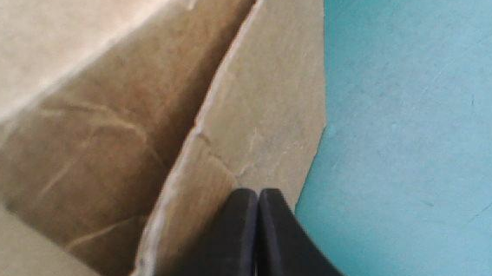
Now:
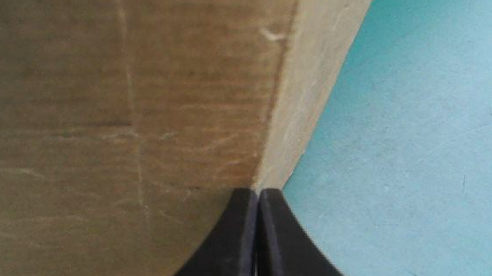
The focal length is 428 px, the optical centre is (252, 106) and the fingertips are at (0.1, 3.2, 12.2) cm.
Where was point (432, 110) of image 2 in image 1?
[433, 32]
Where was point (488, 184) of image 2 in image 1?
out of view
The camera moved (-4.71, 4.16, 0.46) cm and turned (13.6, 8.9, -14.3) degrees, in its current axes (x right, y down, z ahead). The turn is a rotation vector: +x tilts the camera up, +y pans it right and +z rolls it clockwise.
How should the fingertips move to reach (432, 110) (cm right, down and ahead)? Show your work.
Match in image 1: (433, 32)
Lens distortion: small
Without the rotation = (433, 32) rotated by (-13.6, -8.9, 14.3) degrees = (359, 171)
Parallax in x = 359 - 432 = -73 px
Pixels from centre = 359 - 252 = 107 px
Depth = (focal length * move right - pixels from centre * move ahead) / parallax = (428 * (-4.71) - 107 * 0.46) / (-73) = (-2015.88 - 49.22) / (-73) = -2065.1 / (-73) = 28.3 cm
Right of the camera = (x - centre x) * depth / focal length = (432 - 252) * 28.3 / 428 = 11.9 cm
Down from the camera = (y - centre y) * depth / focal length = (110 - 106) * 28.3 / 428 = 0.3 cm
From the fingertips = (right, down, depth) - fingertips = (11.9, 0.3, 28.3) - (0.1, 3.2, 12.2) = (11.8, -2.9, 16.1) cm
Would closing now pinch that exact spot? no
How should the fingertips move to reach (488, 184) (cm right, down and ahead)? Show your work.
Match in image 1: out of view, so can't triangulate
Depth ≈ 26.0 cm
Right of the camera = (x - centre x) * depth / focal length = (488 - 252) * 26.0 / 428 = 14.3 cm
Down from the camera = (y - centre y) * depth / focal length = (184 - 106) * 26.0 / 428 = 4.7 cm
From the fingertips = (right, down, depth) - fingertips = (14.3, 4.7, 26.0) - (0.1, 3.2, 12.2) = (14.2, 1.5, 13.8) cm
Would closing now pinch that exact spot? no
